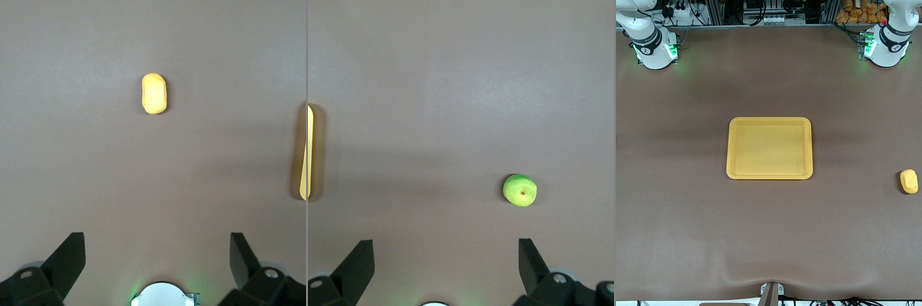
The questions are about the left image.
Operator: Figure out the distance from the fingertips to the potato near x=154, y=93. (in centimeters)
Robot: Looks like 43.2 cm.
